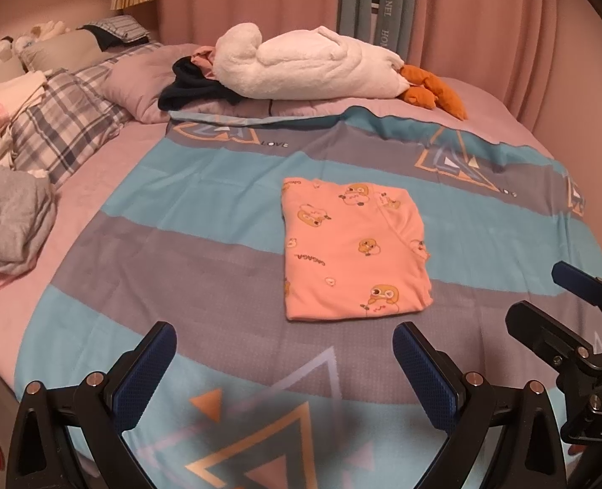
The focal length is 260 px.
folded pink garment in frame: Yes
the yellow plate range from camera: Yellow plate not found
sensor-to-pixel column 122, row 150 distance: 0.525 m
